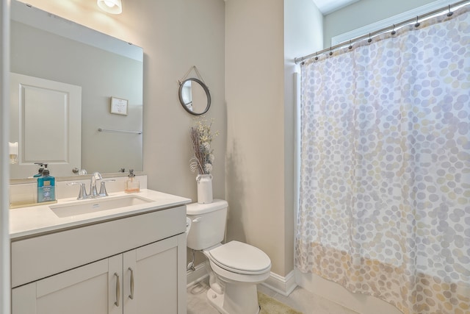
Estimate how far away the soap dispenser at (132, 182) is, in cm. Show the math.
Edge pixels: (132, 169), (131, 193)
Physical size ~ 16.3 cm
Apparent size = sqrt((132 - 131)**2 + (193 - 169)**2) = 24 px
Focal length ~ 210 px
Depth = focal length * physical size / apparent size = 210 * 16.3 / 24 = 142.6 cm
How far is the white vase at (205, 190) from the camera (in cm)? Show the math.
Edge pixels: (204, 174), (205, 203)
Physical size ~ 25.2 cm
Apparent size = sqrt((205 - 204)**2 + (203 - 174)**2) = 29 px
Depth = focal length * physical size / apparent size = 210 * 25.2 / 29 = 182.5 cm
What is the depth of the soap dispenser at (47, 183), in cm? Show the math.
Edge pixels: (46, 164), (46, 202)
Physical size ~ 20.2 cm
Apparent size = 202 - 164 = 38 px
Depth = focal length * physical size / apparent size = 210 * 20.2 / 38 = 111.6 cm
